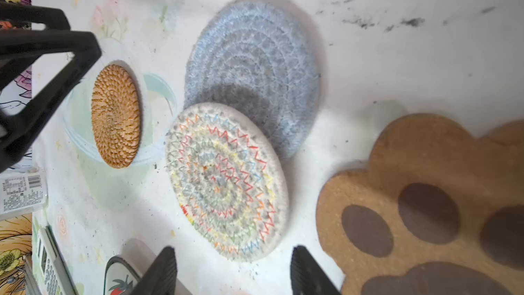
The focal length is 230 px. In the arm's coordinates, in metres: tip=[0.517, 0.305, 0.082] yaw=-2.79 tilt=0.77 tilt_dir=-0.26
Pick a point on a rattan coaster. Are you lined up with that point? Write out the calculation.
Rattan coaster: pixel (116, 109)
Where the gripper would land if lowered vertically: (282, 217)
Error right in the image ≈ -0.198 m
Error up in the image ≈ 0.059 m
Image right, in the arm's axes = (cos(yaw), sin(yaw)) = (cos(-2.79), sin(-2.79)) = (-0.939, -0.344)
Image up, in the arm's axes = (-sin(yaw), cos(yaw)) = (0.344, -0.939)
Move = error right × image right + error up × image up = -0.198 × (-0.939, -0.344) + 0.059 × (0.344, -0.939) = (0.206, 0.013) m
New position = tip + move = (0.517, 0.305) + (0.206, 0.013) = (0.723, 0.318) m
Length of the move = √(0.206² + 0.013²) = 0.206 m
Lined up (within 0.02 m)? 0.206 ≥ 0.02, so no
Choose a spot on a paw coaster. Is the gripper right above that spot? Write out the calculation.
Paw coaster: pixel (444, 228)
Where the gripper would land if lowered vertically: (282, 217)
Error right in the image ≈ 0.068 m
Error up in the image ≈ 0.010 m (measured in the arm's xy plane; from this camera angle, the point appears below the landing spot)
Image right, in the arm's axes = (cos(yaw), sin(yaw)) = (cos(-2.79), sin(-2.79)) = (-0.939, -0.344)
Image up, in the arm's axes = (-sin(yaw), cos(yaw)) = (0.344, -0.939)
Move = error right × image right + error up × image up = 0.068 × (-0.939, -0.344) + 0.010 × (0.344, -0.939) = (-0.060, -0.033) m
New position = tip + move = (0.517, 0.305) + (-0.060, -0.033) = (0.457, 0.272) m
Length of the move = √((-0.060)² + (-0.033)²) = 0.068 m
Lined up (within 0.02 m)? 0.068 ≥ 0.02, so no
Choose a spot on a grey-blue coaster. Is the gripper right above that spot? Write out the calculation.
Grey-blue coaster: pixel (252, 69)
Where the gripper would land if lowered vertically: (282, 217)
Error right in the image ≈ -0.026 m
Error up in the image ≈ 0.080 m
Image right, in the arm's axes = (cos(yaw), sin(yaw)) = (cos(-2.79), sin(-2.79)) = (-0.939, -0.344)
Image up, in the arm's axes = (-sin(yaw), cos(yaw)) = (0.344, -0.939)
Move = error right × image right + error up × image up = -0.026 × (-0.939, -0.344) + 0.080 × (0.344, -0.939) = (0.052, -0.066) m
New position = tip + move = (0.517, 0.305) + (0.052, -0.066) = (0.569, 0.239) m
Length of the move = √(0.052² + (-0.066)²) = 0.084 m
Lined up (within 0.02 m)? 0.084 ≥ 0.02, so no
